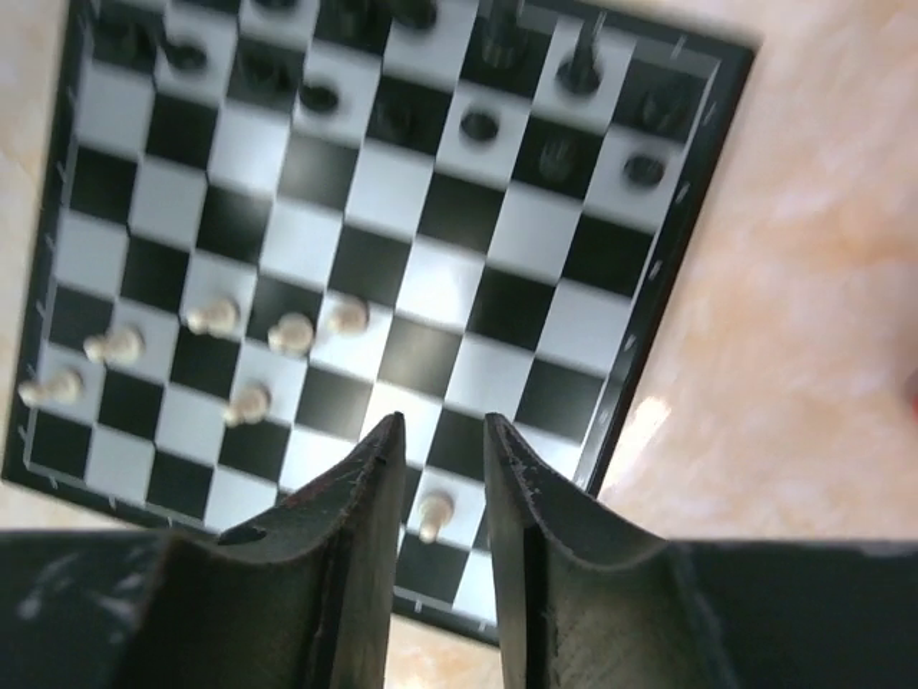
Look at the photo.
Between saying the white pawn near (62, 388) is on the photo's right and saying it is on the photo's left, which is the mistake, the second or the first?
The first.
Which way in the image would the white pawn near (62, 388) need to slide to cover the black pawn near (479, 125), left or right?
Right.
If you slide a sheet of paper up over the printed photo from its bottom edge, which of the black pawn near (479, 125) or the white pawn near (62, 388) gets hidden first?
The white pawn.
